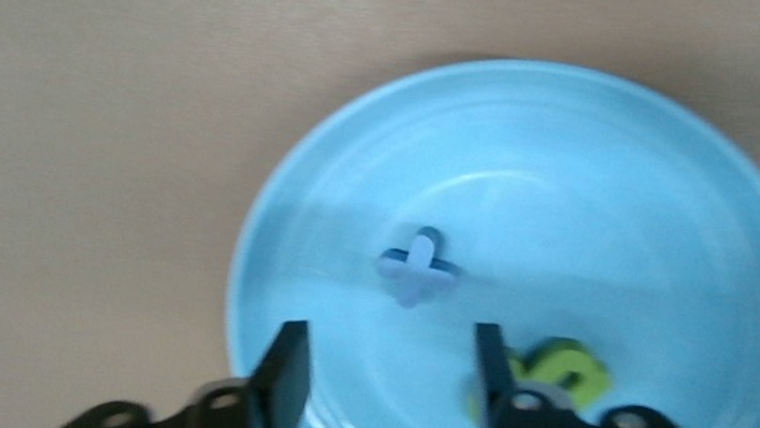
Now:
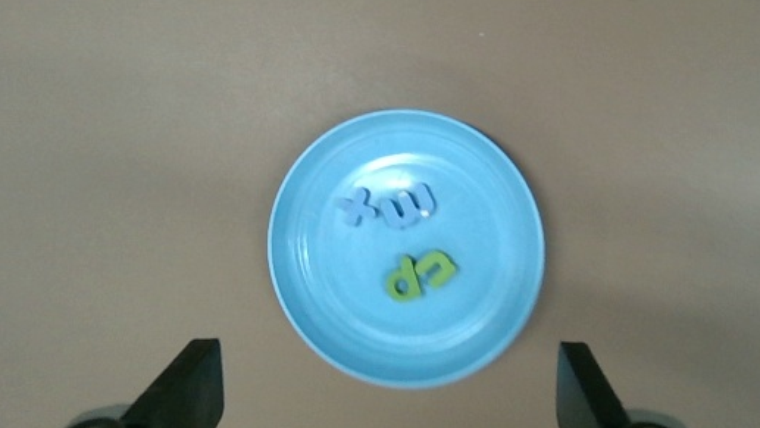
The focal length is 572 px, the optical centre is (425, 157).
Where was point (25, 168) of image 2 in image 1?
out of view
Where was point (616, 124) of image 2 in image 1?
out of view
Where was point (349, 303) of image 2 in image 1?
out of view
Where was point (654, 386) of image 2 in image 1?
out of view
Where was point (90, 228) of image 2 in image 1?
out of view
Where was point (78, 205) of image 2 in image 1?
out of view
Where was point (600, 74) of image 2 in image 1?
out of view
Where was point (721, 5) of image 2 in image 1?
out of view
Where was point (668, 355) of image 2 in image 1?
out of view
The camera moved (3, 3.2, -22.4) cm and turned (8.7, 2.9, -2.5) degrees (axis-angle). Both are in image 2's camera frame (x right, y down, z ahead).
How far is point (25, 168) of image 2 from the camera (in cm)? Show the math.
Match in image 1: out of view, so can't triangulate
Depth: about 46.6 cm
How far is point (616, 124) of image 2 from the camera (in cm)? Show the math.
Match in image 1: out of view, so can't triangulate
Depth: about 41.3 cm
